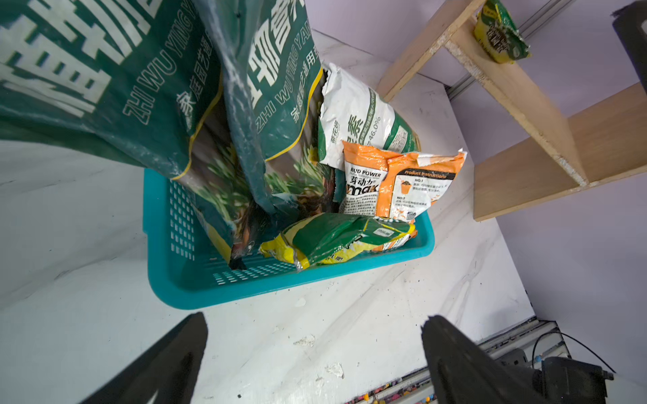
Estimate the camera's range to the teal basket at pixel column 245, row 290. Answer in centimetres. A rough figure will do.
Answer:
20 cm from the camera.
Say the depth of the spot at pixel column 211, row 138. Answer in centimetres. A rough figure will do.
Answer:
It's roughly 16 cm from the lens.
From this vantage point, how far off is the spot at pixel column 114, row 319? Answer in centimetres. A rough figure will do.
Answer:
It's 23 cm away.
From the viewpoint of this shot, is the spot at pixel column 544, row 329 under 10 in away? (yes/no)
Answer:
no
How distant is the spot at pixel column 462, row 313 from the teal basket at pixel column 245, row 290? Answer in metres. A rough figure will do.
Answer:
Approximately 0.46 m.
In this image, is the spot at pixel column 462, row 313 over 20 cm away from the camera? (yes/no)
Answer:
yes
